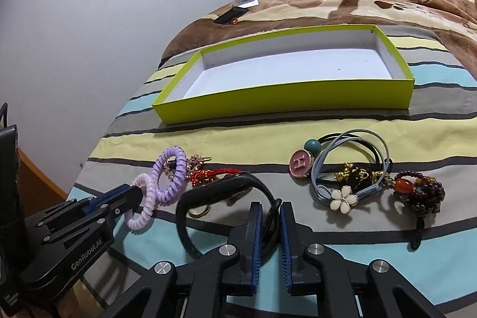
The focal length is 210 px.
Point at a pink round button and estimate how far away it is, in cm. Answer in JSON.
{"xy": [301, 160], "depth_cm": 14.7}
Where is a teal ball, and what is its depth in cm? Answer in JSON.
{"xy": [312, 146], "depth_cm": 15.0}
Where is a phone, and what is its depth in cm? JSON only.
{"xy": [235, 12], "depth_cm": 75.5}
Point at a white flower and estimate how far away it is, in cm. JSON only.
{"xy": [344, 200], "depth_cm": 11.5}
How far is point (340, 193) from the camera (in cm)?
11.8
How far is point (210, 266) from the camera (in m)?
0.067
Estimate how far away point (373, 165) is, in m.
0.136
